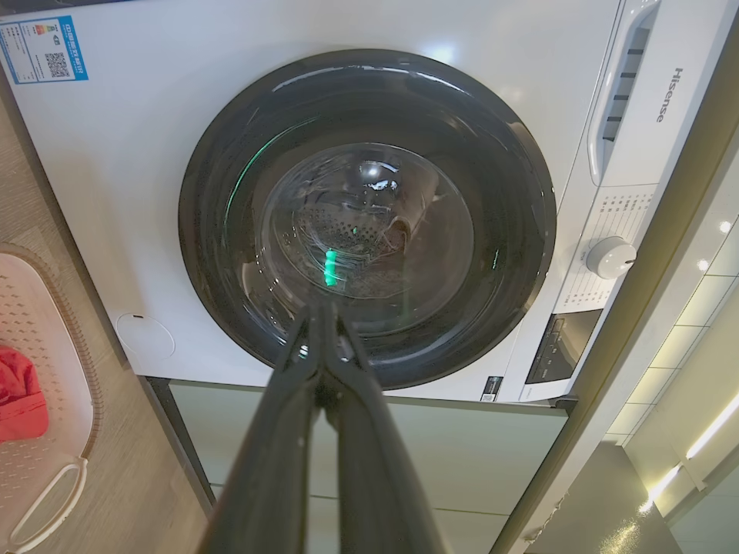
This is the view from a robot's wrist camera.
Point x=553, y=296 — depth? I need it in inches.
21.2 in, roughly.
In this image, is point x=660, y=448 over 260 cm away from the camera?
No
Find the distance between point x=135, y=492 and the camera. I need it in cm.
Somewhere near 77.3 cm.
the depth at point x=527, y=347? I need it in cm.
59.8 cm from the camera.
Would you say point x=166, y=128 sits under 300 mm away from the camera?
No
